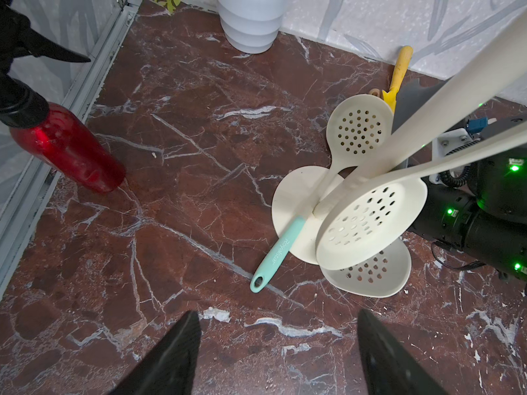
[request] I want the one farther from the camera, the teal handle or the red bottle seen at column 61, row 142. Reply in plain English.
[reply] the teal handle
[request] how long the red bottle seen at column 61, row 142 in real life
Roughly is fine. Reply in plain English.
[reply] I'd put the red bottle seen at column 61, row 142 at 11 cm.
